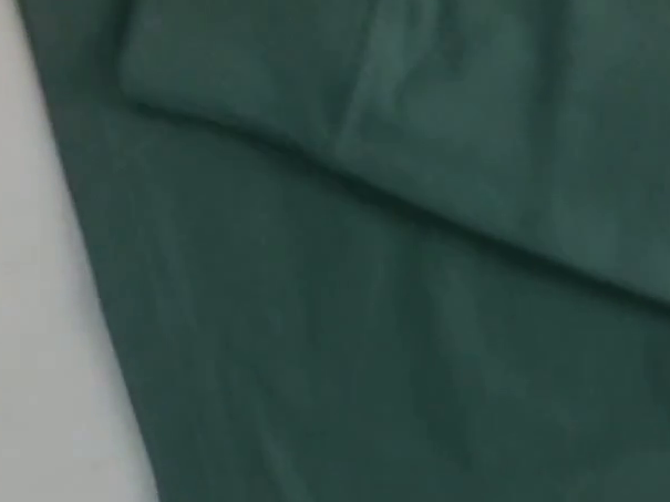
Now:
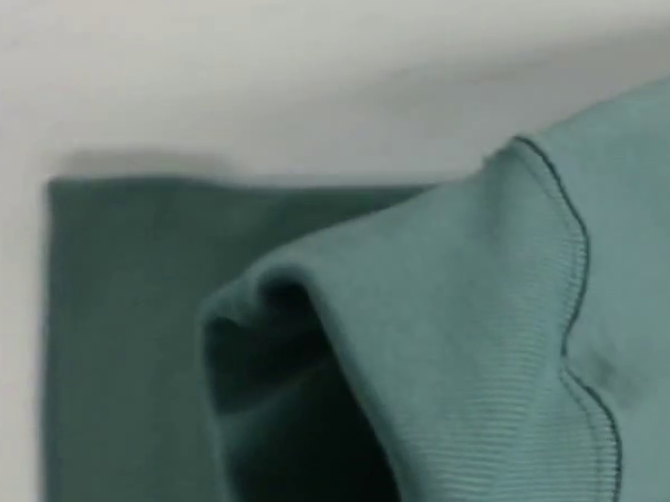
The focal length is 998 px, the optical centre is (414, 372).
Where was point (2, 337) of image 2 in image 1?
out of view
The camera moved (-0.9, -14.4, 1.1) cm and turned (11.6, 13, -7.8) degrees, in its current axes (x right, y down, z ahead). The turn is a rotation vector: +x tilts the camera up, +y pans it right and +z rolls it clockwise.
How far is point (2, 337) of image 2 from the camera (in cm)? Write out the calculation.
Match in image 1: out of view, so can't triangulate
Estimated depth ≈ 22.2 cm
